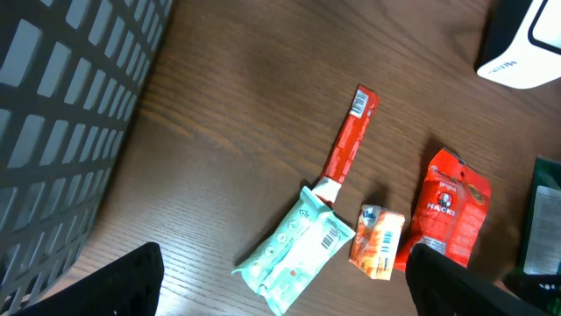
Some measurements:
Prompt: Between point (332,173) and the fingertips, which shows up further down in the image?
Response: the fingertips

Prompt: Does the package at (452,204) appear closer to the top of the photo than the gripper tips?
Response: yes

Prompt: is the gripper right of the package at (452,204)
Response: no

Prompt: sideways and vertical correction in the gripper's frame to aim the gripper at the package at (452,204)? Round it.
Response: 0.20m to the right; 0.12m down

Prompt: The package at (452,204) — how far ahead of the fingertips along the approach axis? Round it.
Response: roughly 0.20m

